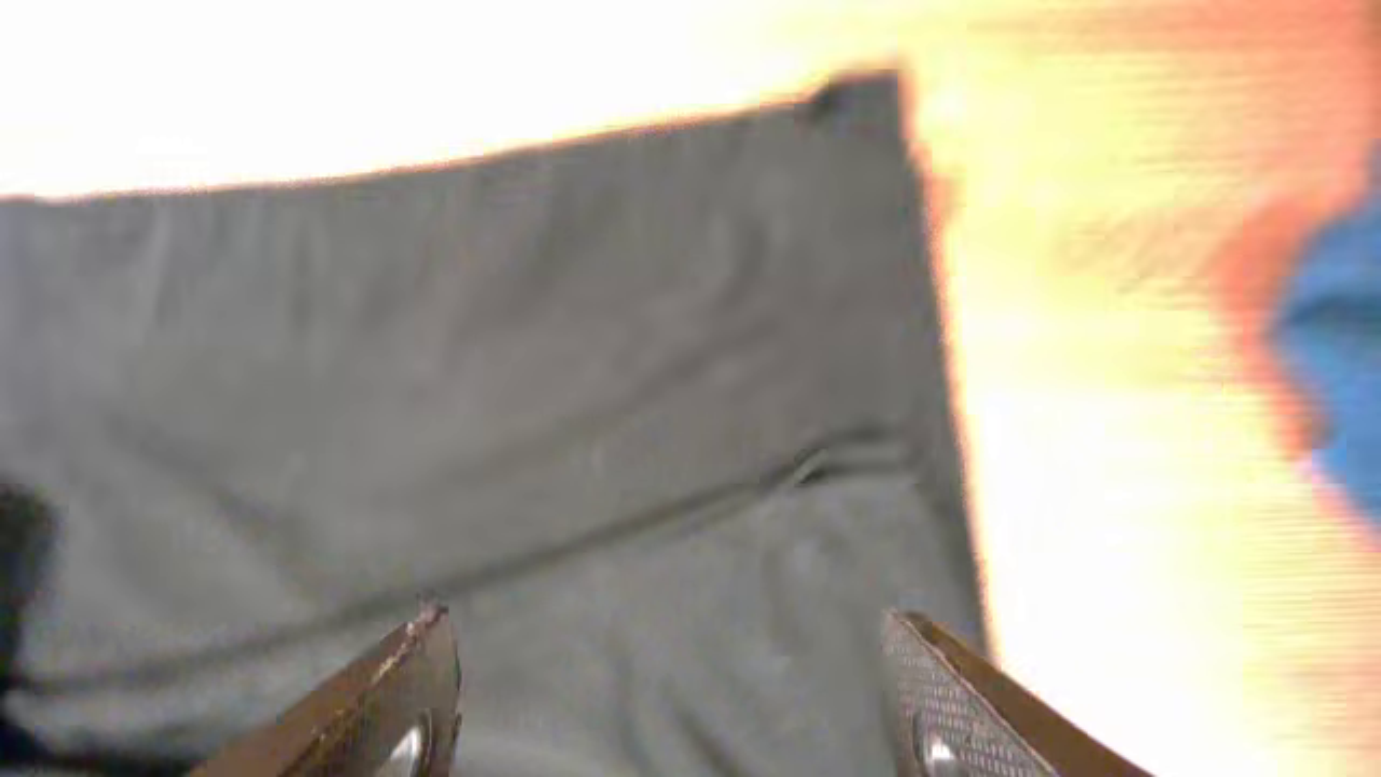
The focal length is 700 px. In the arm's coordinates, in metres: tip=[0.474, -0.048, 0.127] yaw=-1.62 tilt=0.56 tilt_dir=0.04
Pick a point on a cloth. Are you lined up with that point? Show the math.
Cloth: at (1330, 305)
Spot straight below the gripper: (709, 546)
Offset right in the image ~ 0.193 m
Offset up in the image ~ 0.077 m
Image right, in the arm's axes = (cos(yaw), sin(yaw)) = (cos(-1.62), sin(-1.62)) = (-0.049, -0.999)
Image up, in the arm's axes = (-sin(yaw), cos(yaw)) = (0.999, -0.049)
Move = offset right * image right + offset up * image up = 0.193 * (-0.049, -0.999) + 0.077 * (0.999, -0.049) = (0.067, -0.197) m
Goal = tip + move = (0.474, -0.048) + (0.067, -0.197) = (0.541, -0.245) m
Length of the move = sqrt(0.067**2 + (-0.197)**2) = 0.208 m
Lined up (within 0.02 m)? 0.208 >= 0.02, so no
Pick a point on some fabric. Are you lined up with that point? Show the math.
Fabric: at (529, 385)
Spot straight below the gripper: (709, 546)
Offset right in the image ~ -0.062 m
Offset up in the image ~ 0.054 m
Image right, in the arm's axes = (cos(yaw), sin(yaw)) = (cos(-1.62), sin(-1.62)) = (-0.049, -0.999)
Image up, in the arm's axes = (-sin(yaw), cos(yaw)) = (0.999, -0.049)
Move = offset right * image right + offset up * image up = -0.062 * (-0.049, -0.999) + 0.054 * (0.999, -0.049) = (0.057, 0.059) m
Goal = tip + move = (0.474, -0.048) + (0.057, 0.059) = (0.531, 0.011) m
Length of the move = sqrt(0.057**2 + 0.059**2) = 0.082 m
Lined up (within 0.02 m)? 0.082 >= 0.02, so no
